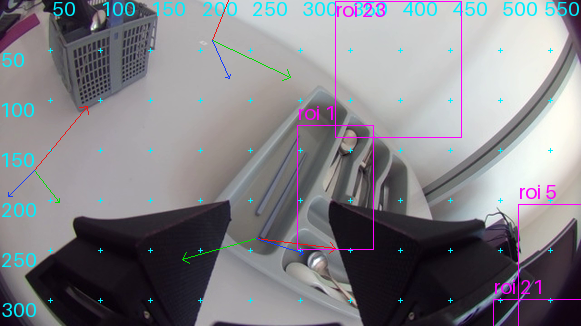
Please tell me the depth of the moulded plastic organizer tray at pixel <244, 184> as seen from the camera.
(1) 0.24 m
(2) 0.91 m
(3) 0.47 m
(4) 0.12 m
1
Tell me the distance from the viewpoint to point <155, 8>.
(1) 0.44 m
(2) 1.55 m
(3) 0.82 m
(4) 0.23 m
1
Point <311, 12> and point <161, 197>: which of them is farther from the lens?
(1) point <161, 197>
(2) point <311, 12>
2
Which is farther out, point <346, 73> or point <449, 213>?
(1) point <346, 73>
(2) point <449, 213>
2
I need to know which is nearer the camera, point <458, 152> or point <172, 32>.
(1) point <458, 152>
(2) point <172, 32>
2
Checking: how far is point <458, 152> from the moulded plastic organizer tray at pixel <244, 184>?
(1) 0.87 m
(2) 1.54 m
1
